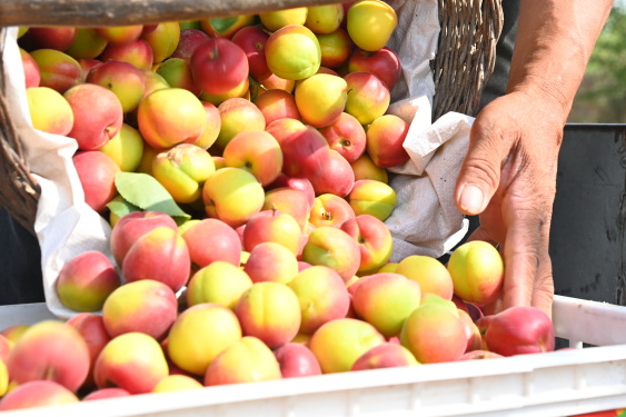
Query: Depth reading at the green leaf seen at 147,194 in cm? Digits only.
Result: 110.3
